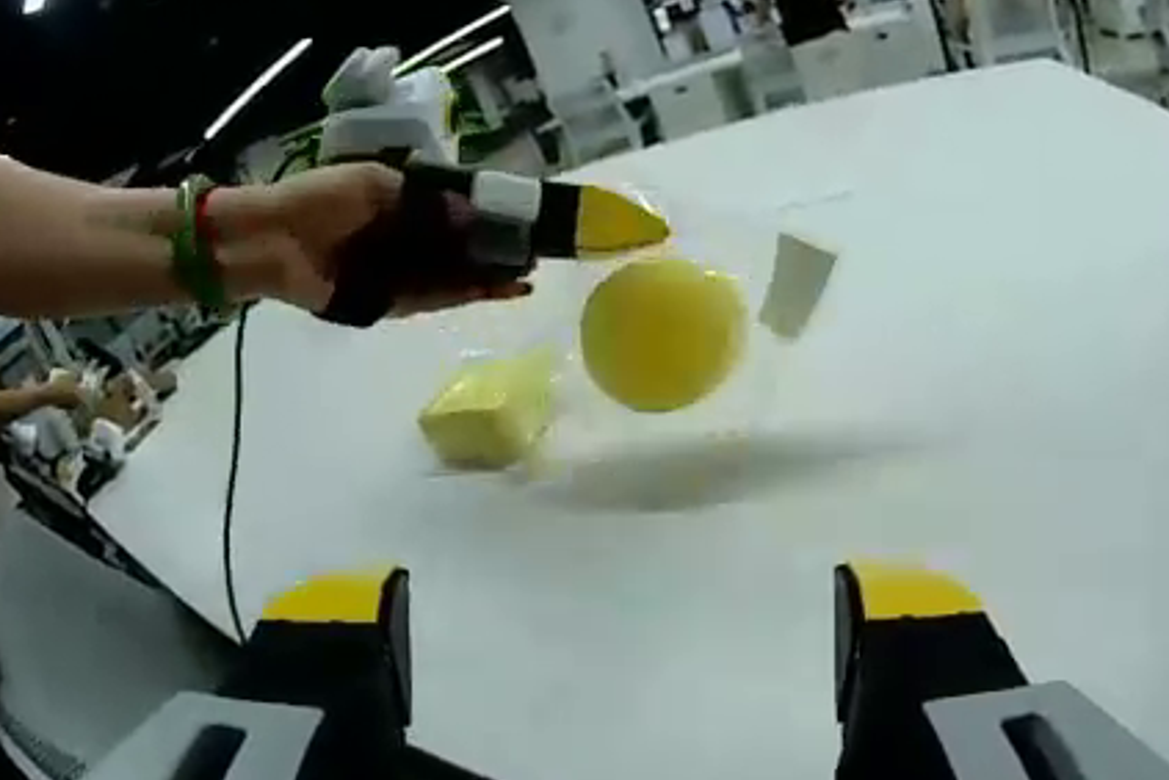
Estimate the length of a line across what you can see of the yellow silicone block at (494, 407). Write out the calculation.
True span: about 9.0 cm
Opposite edges: (426, 407), (551, 407)
Span in the image = 551 - 426 = 125 px
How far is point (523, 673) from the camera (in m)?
0.22
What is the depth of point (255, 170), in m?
4.86
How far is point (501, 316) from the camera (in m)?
0.64
